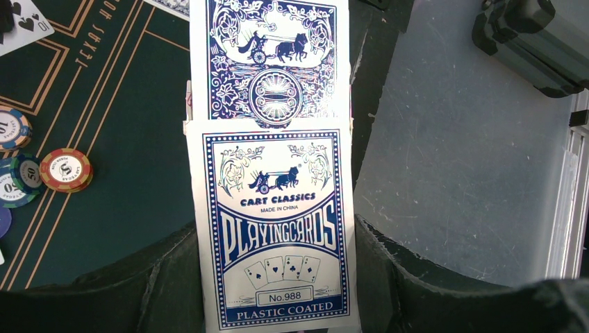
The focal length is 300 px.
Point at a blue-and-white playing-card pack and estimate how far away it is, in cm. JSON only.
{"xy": [269, 137], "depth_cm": 11.5}
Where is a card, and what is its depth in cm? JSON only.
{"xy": [275, 263], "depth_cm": 11.6}
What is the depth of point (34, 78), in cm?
30.1
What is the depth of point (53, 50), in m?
0.308
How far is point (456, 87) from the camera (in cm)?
47.7
